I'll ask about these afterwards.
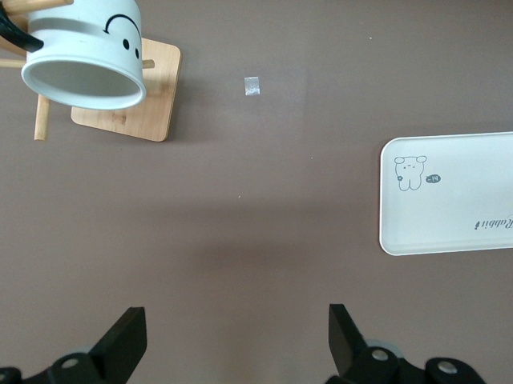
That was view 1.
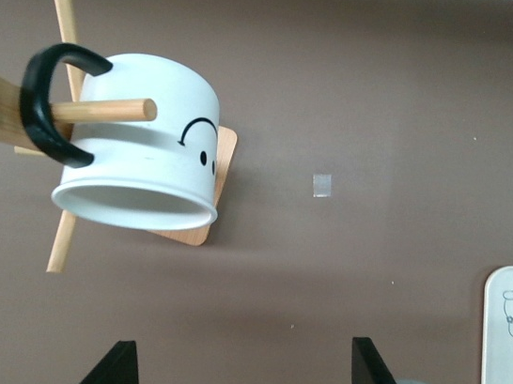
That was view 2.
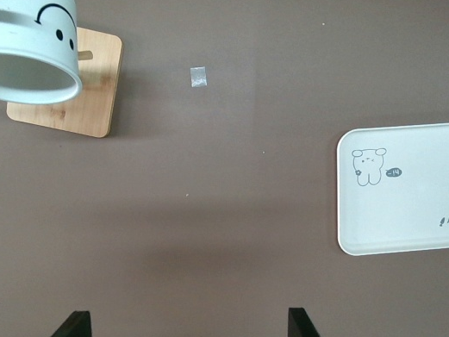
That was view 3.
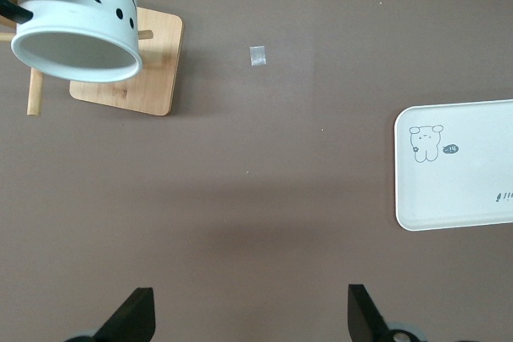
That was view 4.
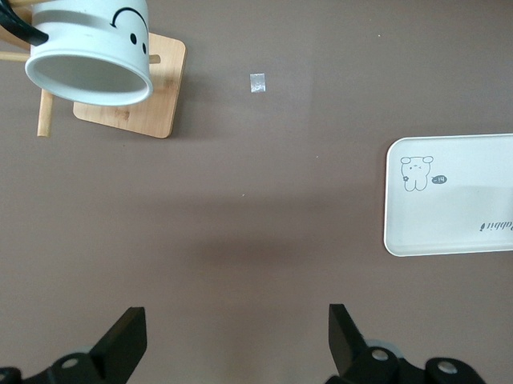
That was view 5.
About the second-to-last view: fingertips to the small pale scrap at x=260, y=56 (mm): 446
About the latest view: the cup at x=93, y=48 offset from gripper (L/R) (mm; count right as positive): -112
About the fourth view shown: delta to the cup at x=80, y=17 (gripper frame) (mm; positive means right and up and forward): -134, +168, +93
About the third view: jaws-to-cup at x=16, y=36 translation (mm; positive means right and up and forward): -133, +167, +92
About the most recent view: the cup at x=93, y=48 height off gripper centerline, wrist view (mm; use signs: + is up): +165
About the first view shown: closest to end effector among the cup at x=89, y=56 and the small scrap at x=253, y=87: cup
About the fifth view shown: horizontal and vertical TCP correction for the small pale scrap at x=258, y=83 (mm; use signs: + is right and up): +10, +219
